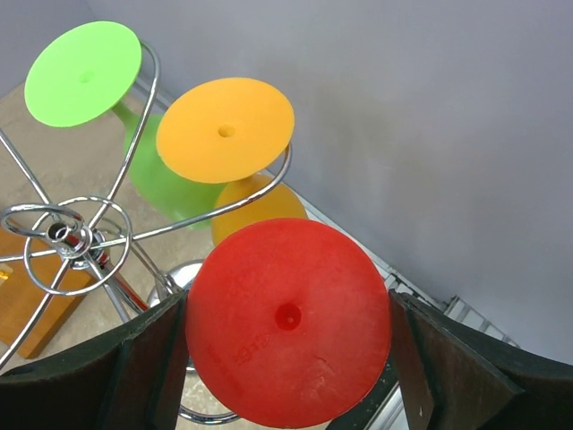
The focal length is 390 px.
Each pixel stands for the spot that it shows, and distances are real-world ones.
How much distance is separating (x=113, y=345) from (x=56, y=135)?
0.633 m

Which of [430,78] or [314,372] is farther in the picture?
[430,78]

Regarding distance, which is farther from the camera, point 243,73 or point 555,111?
point 243,73

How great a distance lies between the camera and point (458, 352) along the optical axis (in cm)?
8.4

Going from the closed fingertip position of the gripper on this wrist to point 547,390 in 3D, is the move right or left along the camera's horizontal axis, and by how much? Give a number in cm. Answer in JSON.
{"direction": "right", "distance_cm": 3.6}

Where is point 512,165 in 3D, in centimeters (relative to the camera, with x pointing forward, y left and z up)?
(28.4, -16.9, 3.7)

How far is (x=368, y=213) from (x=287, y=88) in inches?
7.47

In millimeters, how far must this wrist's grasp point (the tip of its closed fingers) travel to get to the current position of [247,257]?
22

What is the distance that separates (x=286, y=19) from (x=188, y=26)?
0.184 meters

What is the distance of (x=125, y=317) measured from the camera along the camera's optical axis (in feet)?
0.742

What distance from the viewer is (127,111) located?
267 mm

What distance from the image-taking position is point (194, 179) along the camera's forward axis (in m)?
0.197

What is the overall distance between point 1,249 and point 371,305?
1.863 ft

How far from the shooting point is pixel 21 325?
1.602 feet

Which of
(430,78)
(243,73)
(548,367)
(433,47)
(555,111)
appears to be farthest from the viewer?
(243,73)

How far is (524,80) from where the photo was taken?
0.231m

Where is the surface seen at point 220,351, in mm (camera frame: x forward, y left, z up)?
(130, 22, -46)

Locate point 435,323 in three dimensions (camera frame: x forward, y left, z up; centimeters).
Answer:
(10.2, -4.0, -2.9)

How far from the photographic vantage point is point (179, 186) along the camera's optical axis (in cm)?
29.9

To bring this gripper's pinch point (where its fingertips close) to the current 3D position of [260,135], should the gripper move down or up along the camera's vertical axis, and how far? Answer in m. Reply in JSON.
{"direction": "up", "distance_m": 0.070}

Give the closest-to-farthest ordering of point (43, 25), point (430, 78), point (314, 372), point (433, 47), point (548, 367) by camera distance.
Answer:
1. point (548, 367)
2. point (314, 372)
3. point (433, 47)
4. point (430, 78)
5. point (43, 25)

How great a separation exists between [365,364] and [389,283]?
0.421 metres

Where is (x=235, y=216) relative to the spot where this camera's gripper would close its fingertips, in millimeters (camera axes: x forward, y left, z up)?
(121, 38, 27)

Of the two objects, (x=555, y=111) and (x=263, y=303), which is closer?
(x=263, y=303)

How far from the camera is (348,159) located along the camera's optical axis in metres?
0.442

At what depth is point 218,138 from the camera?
21.0cm

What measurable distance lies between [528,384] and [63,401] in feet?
0.247
